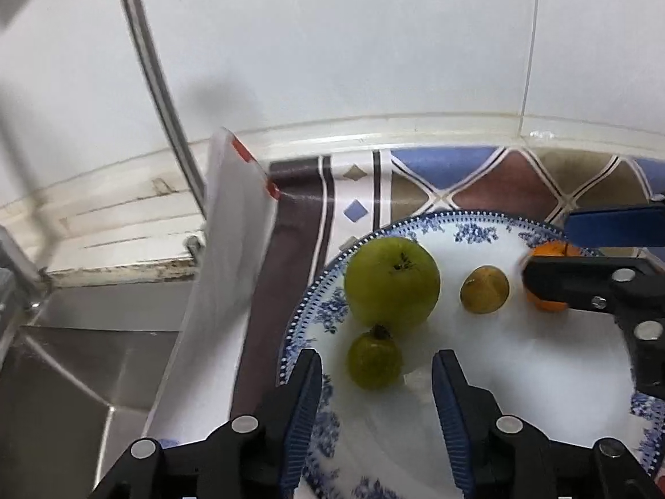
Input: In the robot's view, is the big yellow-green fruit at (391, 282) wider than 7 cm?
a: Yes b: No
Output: b
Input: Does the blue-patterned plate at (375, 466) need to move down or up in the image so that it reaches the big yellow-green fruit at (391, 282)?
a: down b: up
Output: b
